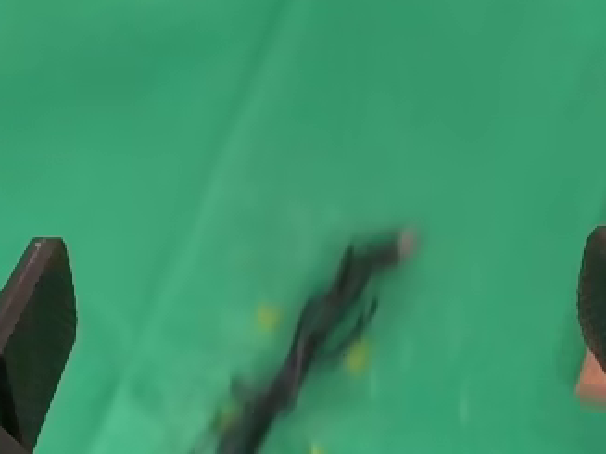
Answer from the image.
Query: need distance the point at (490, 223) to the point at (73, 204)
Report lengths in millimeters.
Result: 236 mm
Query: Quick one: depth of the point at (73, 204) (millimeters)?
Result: 406 mm
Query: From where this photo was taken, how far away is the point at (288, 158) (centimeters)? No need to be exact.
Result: 44 cm
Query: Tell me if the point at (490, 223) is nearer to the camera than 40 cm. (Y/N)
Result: N
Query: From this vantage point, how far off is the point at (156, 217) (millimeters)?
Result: 418 mm
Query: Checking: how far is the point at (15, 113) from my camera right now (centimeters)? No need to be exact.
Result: 40 cm
